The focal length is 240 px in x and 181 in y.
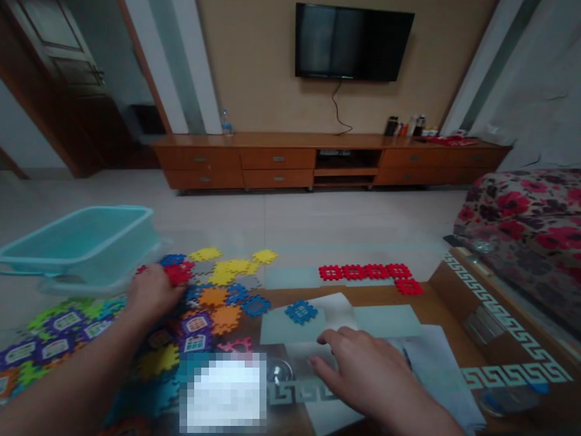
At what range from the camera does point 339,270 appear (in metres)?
0.56

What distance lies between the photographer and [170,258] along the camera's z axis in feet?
2.04

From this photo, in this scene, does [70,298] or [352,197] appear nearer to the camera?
[70,298]

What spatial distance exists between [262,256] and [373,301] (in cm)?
48.8

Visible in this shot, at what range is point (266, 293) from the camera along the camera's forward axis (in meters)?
0.52

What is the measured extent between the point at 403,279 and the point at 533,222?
77.5 centimetres

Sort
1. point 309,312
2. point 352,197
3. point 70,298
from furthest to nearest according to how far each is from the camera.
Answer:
1. point 352,197
2. point 70,298
3. point 309,312

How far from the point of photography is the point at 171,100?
175.4 cm

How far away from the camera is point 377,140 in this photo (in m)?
2.09

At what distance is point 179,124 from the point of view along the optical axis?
74.10 inches

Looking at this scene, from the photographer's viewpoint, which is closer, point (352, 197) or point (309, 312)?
point (309, 312)

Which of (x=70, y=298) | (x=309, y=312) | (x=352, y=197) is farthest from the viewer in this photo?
(x=352, y=197)

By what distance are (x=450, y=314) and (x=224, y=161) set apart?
171.4cm

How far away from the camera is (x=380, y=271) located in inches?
21.79

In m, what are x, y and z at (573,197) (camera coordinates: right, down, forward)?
(1.176, -0.114, 0.910)

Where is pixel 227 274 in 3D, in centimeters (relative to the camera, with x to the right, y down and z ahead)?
(-14.5, 17.2, 56.2)

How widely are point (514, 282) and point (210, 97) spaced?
2219 mm

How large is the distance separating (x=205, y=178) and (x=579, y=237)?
1982 millimetres

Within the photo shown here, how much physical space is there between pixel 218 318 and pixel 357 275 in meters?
0.32

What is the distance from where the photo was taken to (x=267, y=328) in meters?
0.44

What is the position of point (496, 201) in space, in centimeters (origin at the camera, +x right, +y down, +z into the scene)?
(87.3, -9.3, 95.3)

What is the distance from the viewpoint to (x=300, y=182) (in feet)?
5.96
